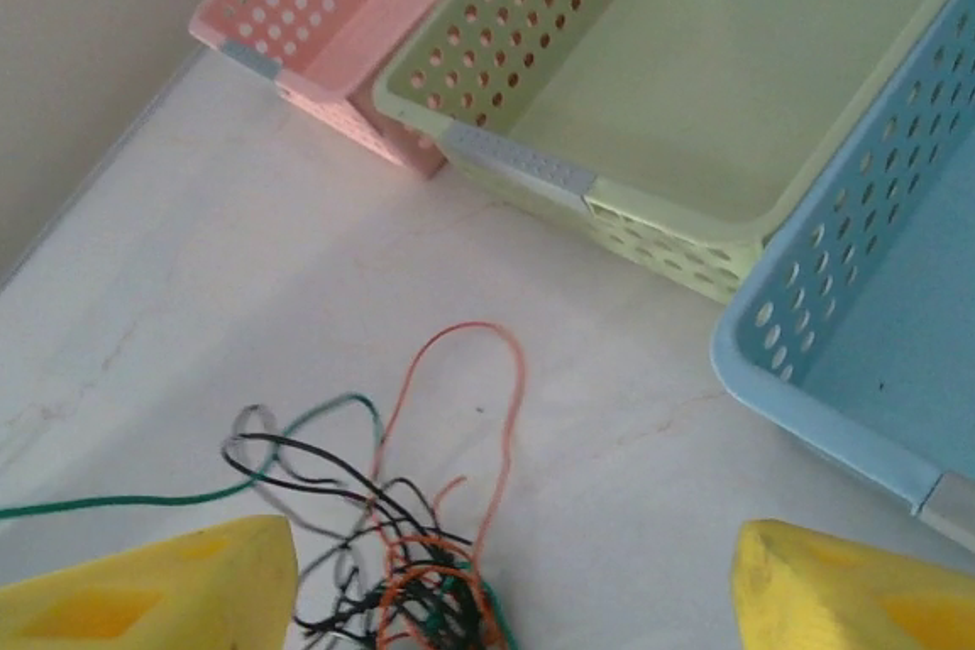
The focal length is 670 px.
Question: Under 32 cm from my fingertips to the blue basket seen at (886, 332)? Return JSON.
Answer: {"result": true}

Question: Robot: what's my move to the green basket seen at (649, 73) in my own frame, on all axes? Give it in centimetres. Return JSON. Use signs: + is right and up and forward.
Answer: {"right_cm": 7.2, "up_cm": 2.7, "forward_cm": 30.3}

